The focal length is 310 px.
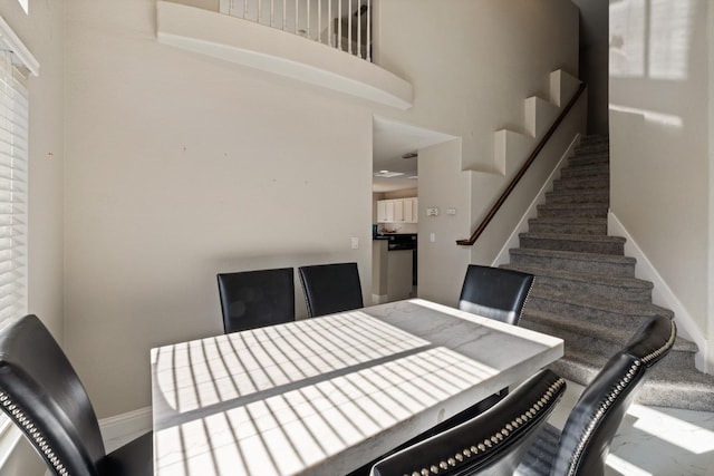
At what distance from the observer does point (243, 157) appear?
2.25m

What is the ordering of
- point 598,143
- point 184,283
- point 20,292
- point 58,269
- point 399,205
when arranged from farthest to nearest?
point 399,205 → point 598,143 → point 184,283 → point 58,269 → point 20,292

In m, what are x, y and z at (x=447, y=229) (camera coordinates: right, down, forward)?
(1.13, -0.11, 3.81)

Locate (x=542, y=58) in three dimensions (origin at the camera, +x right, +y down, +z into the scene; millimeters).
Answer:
(2728, -2638, 4488)

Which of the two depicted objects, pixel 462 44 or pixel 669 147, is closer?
pixel 669 147

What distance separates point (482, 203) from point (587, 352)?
6.04 ft

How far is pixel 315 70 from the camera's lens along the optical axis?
2.30m

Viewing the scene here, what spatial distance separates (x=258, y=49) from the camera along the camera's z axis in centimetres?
205

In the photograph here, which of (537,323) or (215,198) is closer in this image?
(215,198)

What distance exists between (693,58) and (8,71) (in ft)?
13.3

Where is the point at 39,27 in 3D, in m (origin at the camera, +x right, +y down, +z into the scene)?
(-1.46, -0.97, 1.41)

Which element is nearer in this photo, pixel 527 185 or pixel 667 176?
pixel 667 176

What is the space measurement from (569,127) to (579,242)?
92.3 inches

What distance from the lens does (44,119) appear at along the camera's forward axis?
1477mm

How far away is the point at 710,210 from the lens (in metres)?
2.13

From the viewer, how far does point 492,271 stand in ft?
6.52

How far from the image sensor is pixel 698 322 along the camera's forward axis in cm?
221

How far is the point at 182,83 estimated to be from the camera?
203cm

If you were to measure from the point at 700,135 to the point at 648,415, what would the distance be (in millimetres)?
1994

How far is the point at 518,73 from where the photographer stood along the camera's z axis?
416cm

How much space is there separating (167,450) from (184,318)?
154cm

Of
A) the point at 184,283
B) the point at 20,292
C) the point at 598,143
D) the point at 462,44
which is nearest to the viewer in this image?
the point at 20,292

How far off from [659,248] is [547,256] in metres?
0.95
